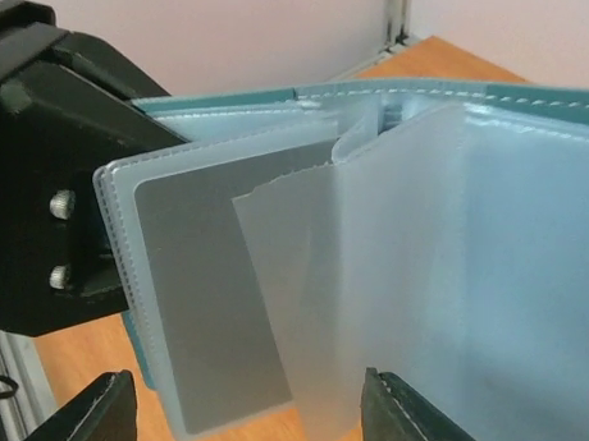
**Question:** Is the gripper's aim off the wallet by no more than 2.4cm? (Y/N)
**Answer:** N

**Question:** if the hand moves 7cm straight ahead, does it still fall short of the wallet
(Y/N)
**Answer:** N

